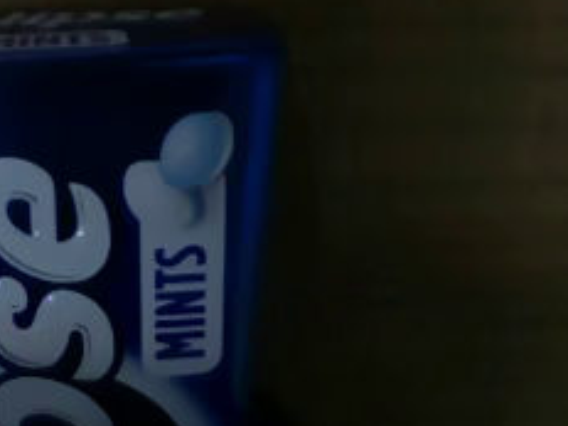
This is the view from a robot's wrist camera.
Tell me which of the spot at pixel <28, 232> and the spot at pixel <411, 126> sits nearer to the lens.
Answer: Going with the spot at pixel <28, 232>.
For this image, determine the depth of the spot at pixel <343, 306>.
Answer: The depth is 98 mm.
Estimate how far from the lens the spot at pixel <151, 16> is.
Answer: The depth is 71 mm.
